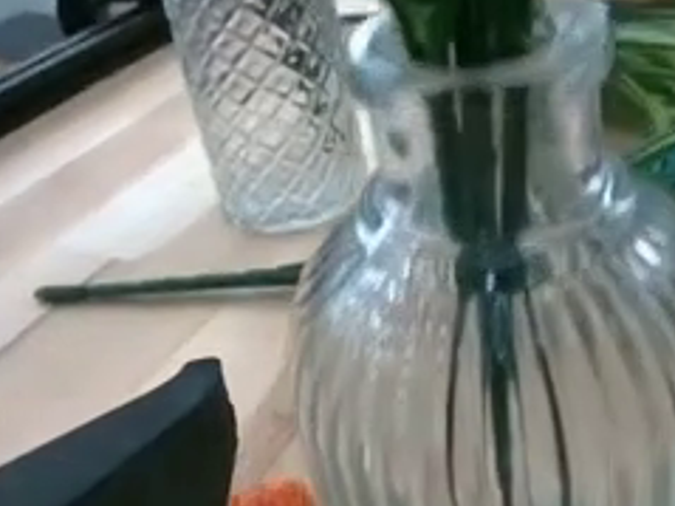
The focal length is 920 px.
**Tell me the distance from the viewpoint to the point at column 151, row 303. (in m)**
Looks like 0.300 m.

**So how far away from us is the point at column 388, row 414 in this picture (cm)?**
I'd estimate 11.1 cm.

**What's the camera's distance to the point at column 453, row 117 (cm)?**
That's 9.4 cm.

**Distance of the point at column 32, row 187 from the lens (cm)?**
38.5 cm or so.

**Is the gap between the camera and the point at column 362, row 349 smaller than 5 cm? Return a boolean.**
false

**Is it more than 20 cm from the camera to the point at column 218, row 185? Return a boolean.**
true

